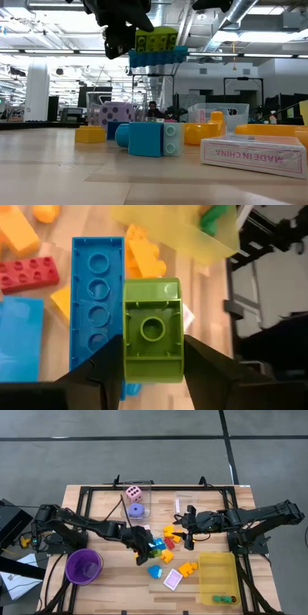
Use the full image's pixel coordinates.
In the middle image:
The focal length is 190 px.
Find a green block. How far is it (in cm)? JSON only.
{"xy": [151, 331], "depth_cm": 10.6}
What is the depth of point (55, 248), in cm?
26.6
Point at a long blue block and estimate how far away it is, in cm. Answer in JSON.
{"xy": [94, 298], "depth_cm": 12.9}
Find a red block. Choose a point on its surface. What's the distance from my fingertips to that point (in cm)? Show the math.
Where the fingertips would meet: at (154, 345), depth ≈ 11.0 cm
Red block: at (27, 271), depth ≈ 22.2 cm
Forward = object depth - fingertip depth = 22.2 - 11.0 = 11.2 cm
Right of the fingertips ≈ -13.9 cm
Down from the fingertips ≈ -6.6 cm
Total distance = √(forward² + right² + down²) = √(11.2² + (-13.9)² + (-6.6)²) = 19.0 cm
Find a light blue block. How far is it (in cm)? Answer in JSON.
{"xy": [4, 345], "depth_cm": 18.0}
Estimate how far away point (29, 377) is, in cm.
18.1
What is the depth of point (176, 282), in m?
0.10
